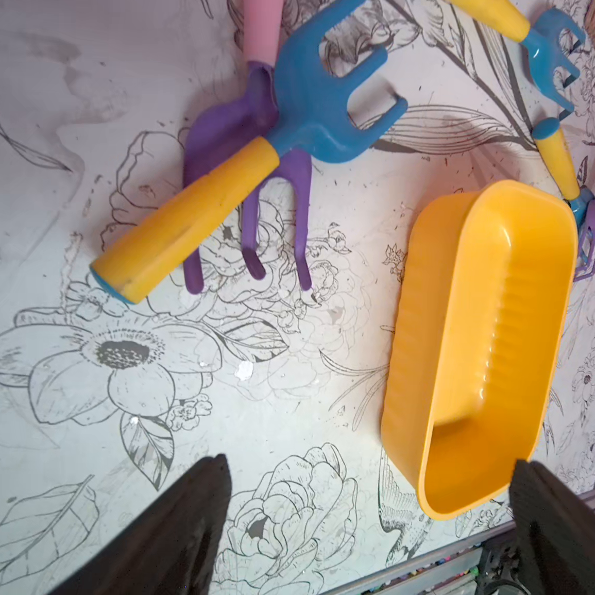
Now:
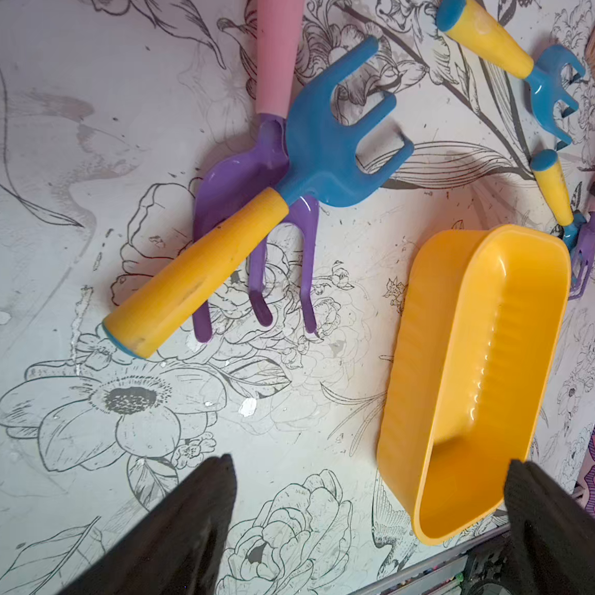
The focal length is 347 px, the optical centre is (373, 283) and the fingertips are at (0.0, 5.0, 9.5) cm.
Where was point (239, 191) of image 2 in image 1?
[229, 141]
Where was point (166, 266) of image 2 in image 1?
[154, 212]
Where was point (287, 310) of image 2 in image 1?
[282, 271]
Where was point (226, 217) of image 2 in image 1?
[216, 165]
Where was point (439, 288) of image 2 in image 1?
[437, 251]
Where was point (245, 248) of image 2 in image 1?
[235, 195]
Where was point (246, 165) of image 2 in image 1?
[235, 115]
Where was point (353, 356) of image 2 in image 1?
[352, 324]
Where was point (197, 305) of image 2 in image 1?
[187, 252]
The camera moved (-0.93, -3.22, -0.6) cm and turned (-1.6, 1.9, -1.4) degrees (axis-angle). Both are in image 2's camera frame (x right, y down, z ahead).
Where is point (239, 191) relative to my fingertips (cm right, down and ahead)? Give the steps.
In image 1: (229, 141)
Lens distortion: small
With the camera's turn undone = (229, 141) rotated by (1.6, -1.9, 1.4) degrees = (217, 124)
Shift in y = 124 - 191 = -67 px
Pixels from centre = 124 - 283 = -159 px
Depth = (focal length · move down - pixels from centre · move ahead) / shift = (347 · (-3.22) - (-159) · (-0.6)) / (-67) = (-1117.34 - 95.4) / (-67) = -1212.74 / (-67) = 18.1 cm
Right of the camera ≈ -7.0 cm
Down from the camera ≈ -4.5 cm
From the fingertips = (right, down, depth) - fingertips = (-7.0, -4.5, 18.1) - (0.0, 5.0, 9.5) = (-7.0, -9.5, 8.6) cm
Between the fingers? no
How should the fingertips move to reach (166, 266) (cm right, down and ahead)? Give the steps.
In image 1: (154, 212)
Lens distortion: small
With the camera's turn undone = (154, 212) rotated by (1.6, -1.9, 1.4) degrees = (138, 195)
Shift in y = 195 - 266 = -71 px
Pixels from centre = 195 - 283 = -88 px
Depth = (focal length · move down - pixels from centre · move ahead) / shift = (347 · (-3.22) - (-88) · (-0.6)) / (-71) = (-1117.34 - 52.8) / (-71) = -1170.14 / (-71) = 16.5 cm
Right of the camera = (x - centre x) · depth / focal length = (166 - 373) · 16.5 / 347 = -9.8 cm
Down from the camera = (y - centre y) · depth / focal length = (266 - 283) · 16.5 / 347 = -0.8 cm
From the fingertips = (right, down, depth) - fingertips = (-9.8, -0.8, 16.5) - (0.0, 5.0, 9.5) = (-9.8, -5.8, 7.0) cm
Between the fingers? no
